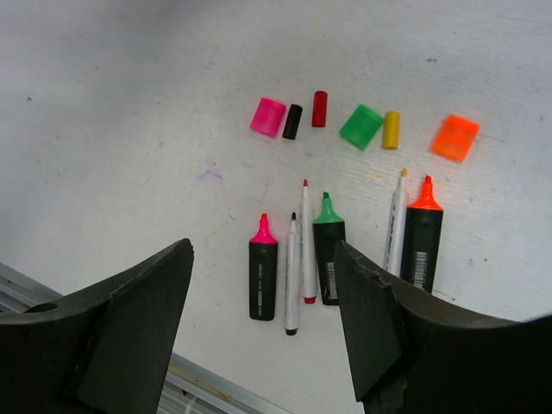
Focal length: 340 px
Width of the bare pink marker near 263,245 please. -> roughly 25mm
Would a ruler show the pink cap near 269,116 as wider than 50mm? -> no
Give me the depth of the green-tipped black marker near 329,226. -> roughly 291mm
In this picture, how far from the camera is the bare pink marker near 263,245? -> roughly 309mm
